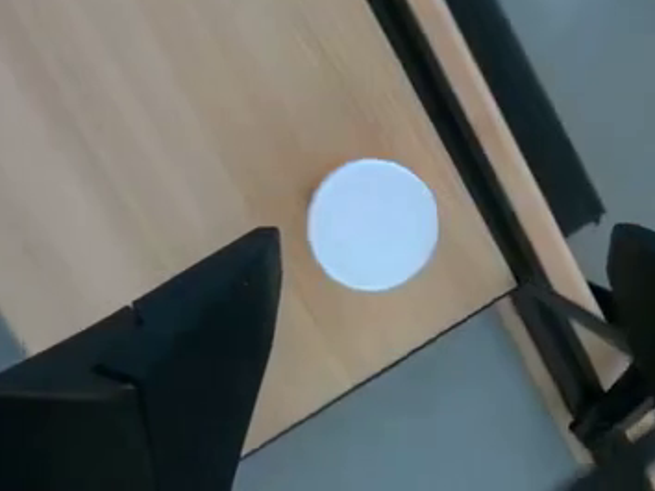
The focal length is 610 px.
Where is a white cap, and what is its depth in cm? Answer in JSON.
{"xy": [372, 208], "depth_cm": 20.8}
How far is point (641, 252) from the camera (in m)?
0.095
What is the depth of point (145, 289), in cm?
25.7
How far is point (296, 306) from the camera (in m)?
0.269
